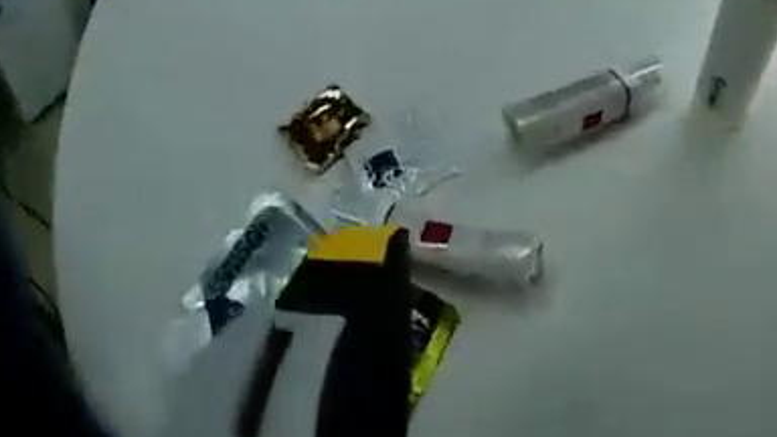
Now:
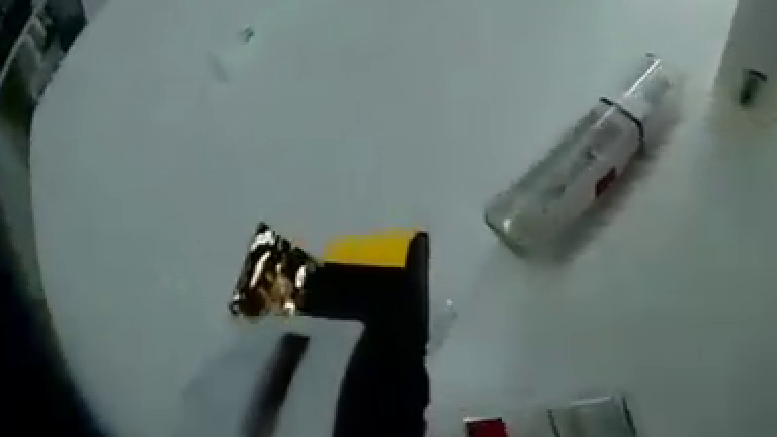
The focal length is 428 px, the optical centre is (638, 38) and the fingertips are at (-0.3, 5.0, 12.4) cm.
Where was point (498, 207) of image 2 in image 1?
[515, 110]
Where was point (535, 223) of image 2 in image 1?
[536, 122]
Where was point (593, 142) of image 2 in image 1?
[594, 92]
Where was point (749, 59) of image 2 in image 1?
[716, 69]
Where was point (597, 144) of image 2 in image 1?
[595, 93]
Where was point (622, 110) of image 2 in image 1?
[621, 80]
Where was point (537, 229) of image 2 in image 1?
[539, 134]
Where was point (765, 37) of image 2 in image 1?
[728, 53]
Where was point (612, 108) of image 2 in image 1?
[614, 77]
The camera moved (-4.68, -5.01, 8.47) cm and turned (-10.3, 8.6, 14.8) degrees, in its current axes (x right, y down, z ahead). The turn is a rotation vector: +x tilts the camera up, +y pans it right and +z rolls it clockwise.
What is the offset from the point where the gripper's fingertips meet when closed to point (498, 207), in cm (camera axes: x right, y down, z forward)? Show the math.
In image 1: (515, 110)
Lens distortion: too large to triangulate
Depth by eye ≈ 16.5 cm
Right of the camera ≈ -6.0 cm
Down from the camera ≈ 7.2 cm
Offset = (right, down, depth) - fingertips = (-6.0, 7.2, 16.5) - (-0.3, 5.0, 12.4) = (-5.7, 2.2, 4.1) cm
Would the fingertips close on that exact spot? no
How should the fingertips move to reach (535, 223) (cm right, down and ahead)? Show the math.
In image 1: (536, 122)
Lens distortion: too large to triangulate
Depth by eye ≈ 16.3 cm
Right of the camera ≈ -4.3 cm
Down from the camera ≈ 7.7 cm
Offset = (right, down, depth) - fingertips = (-4.3, 7.7, 16.3) - (-0.3, 5.0, 12.4) = (-4.0, 2.7, 3.9) cm
Would the fingertips close on that exact spot? no
